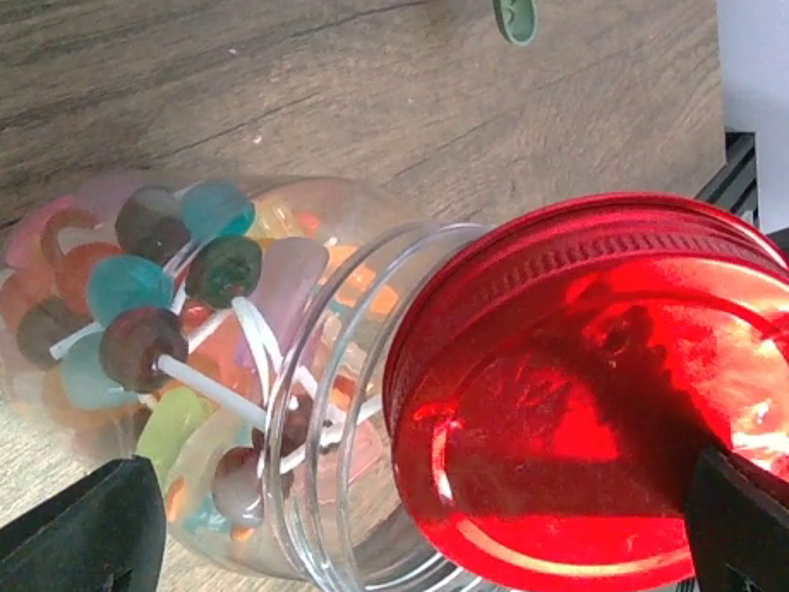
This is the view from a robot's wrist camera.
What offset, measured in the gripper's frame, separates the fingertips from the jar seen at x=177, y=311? 0.044m left, 0.011m up and 0.032m forward
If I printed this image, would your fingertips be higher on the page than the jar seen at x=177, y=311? no
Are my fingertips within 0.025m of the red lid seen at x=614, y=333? no
